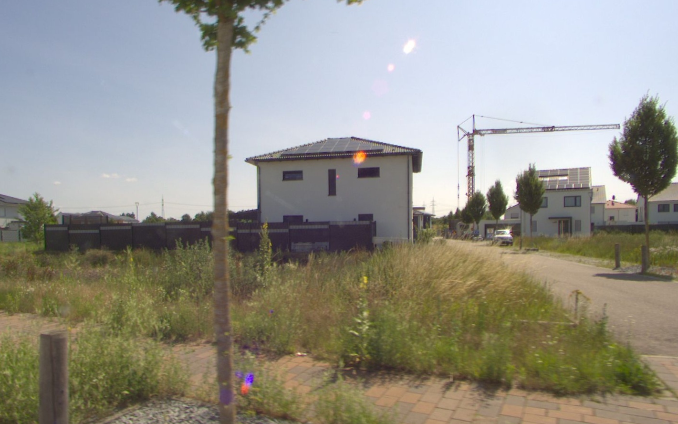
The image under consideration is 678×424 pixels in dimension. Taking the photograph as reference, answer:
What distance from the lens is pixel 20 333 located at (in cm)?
652

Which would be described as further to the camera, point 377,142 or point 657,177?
point 377,142

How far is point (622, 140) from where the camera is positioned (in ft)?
59.6

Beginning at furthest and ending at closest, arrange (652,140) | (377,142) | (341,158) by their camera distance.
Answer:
(377,142) > (341,158) > (652,140)

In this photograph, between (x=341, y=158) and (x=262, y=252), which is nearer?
(x=262, y=252)

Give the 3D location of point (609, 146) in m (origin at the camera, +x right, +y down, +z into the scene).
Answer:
(9.79, -2.26, 18.12)

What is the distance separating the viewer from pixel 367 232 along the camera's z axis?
28.1 m

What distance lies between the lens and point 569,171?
6545cm

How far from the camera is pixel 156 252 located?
29307 millimetres

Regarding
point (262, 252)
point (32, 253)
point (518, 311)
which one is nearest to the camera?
point (518, 311)

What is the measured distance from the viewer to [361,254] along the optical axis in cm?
2574

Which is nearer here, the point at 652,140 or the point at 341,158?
the point at 652,140

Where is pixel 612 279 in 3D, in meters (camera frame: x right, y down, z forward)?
(7.95, 1.92, 14.33)

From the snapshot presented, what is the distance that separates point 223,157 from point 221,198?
22 cm

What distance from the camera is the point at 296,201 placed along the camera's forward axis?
107 ft

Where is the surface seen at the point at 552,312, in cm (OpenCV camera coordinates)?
(289, 132, 659)

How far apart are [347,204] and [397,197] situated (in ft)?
11.0

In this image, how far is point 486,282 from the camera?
7.98 m

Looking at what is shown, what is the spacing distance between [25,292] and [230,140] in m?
9.33

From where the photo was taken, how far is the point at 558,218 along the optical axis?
196 feet

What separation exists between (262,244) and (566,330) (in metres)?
5.41

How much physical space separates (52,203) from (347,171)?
27.3 meters

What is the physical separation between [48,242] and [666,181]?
3524 centimetres
